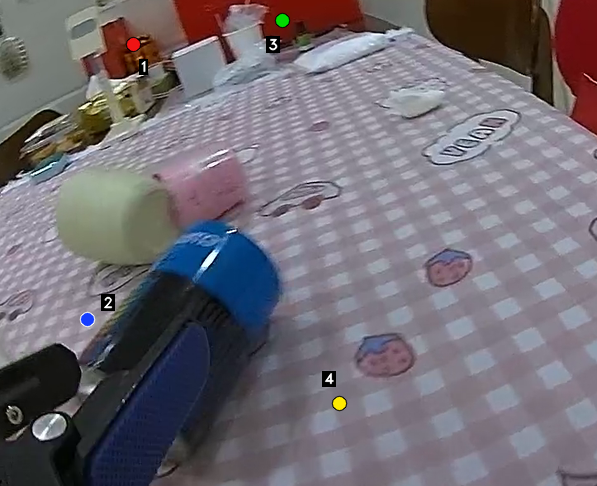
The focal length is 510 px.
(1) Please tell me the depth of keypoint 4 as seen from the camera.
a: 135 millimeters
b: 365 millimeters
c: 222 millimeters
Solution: c
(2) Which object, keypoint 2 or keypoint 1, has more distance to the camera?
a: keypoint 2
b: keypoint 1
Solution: b
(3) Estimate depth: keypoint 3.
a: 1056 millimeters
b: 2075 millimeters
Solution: a
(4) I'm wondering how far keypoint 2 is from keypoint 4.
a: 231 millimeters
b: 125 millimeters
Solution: a
